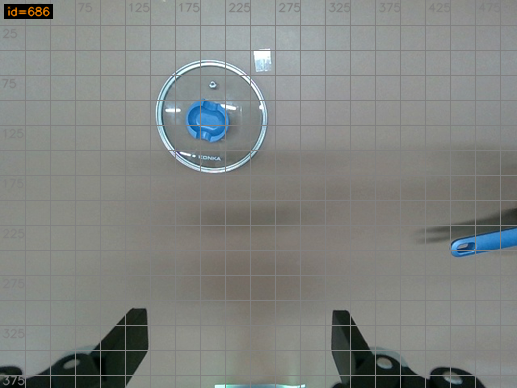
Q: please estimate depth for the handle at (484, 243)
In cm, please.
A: 47.6 centimeters.
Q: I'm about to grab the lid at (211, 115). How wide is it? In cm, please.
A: I'd put it at 17.0 centimeters.
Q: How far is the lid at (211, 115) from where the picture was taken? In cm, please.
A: Somewhere near 45.1 centimeters.
